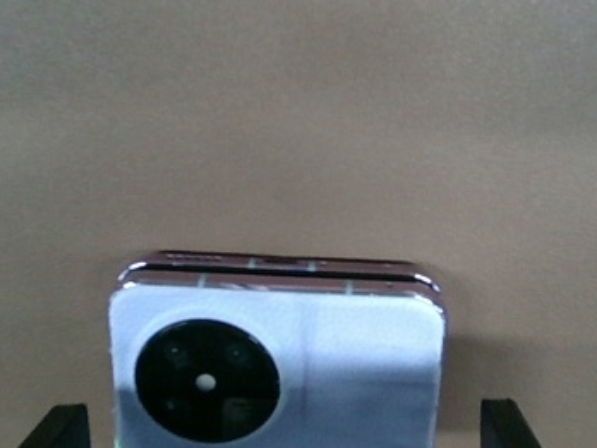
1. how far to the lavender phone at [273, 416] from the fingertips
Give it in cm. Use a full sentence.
Measured at the fingertips, my distance to the lavender phone at [273, 416] is 2.1 cm.
